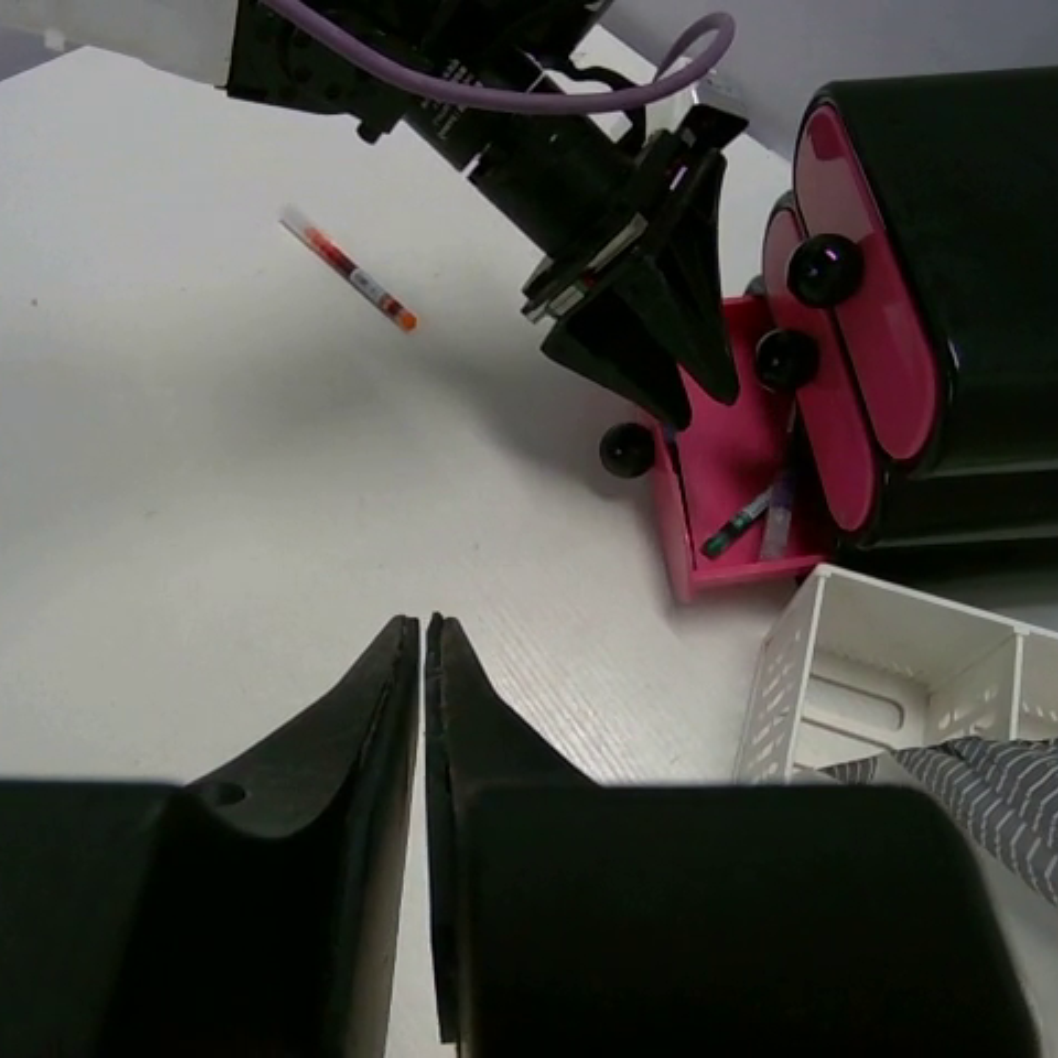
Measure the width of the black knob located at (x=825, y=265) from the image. ~1.1 in
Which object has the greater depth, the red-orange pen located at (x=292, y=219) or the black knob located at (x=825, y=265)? The red-orange pen
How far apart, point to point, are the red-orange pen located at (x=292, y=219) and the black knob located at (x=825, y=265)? ~15.1 in
